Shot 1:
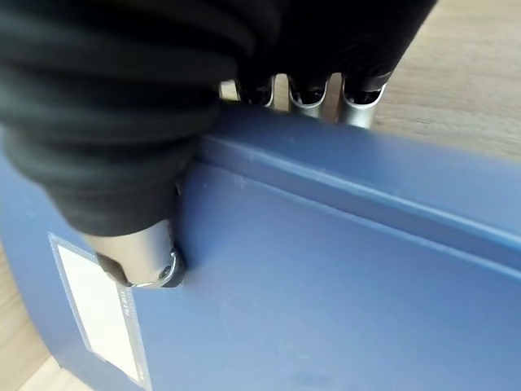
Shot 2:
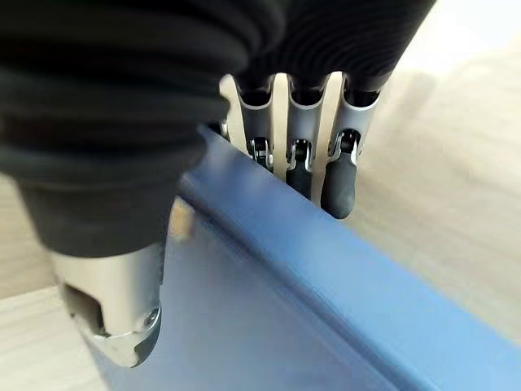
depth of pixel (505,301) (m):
0.115
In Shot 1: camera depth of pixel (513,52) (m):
0.111
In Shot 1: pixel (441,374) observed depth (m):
0.080
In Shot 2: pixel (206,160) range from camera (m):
0.097
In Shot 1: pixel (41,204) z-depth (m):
0.130
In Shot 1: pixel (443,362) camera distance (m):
0.078
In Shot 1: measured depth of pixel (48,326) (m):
0.202
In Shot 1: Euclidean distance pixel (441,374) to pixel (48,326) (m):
0.252
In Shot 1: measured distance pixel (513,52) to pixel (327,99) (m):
0.081
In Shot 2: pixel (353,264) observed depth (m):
0.081
